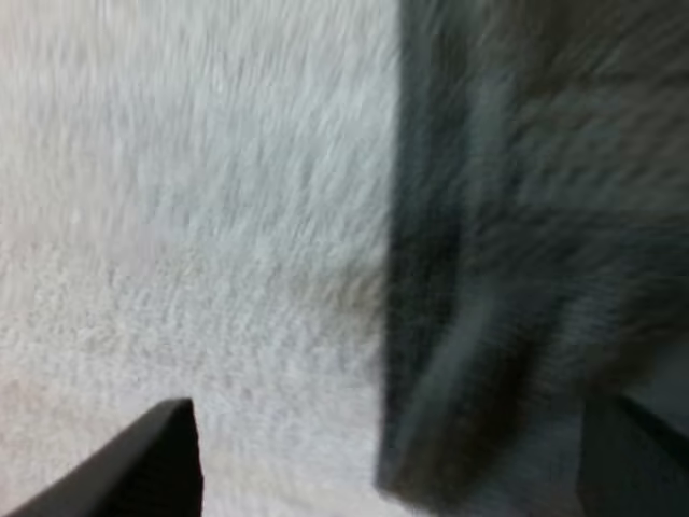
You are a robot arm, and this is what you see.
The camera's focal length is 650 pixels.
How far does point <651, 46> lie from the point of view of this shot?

5.6 inches

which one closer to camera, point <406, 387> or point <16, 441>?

point <406, 387>

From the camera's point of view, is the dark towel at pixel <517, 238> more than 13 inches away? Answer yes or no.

no

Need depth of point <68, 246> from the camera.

9.4 inches

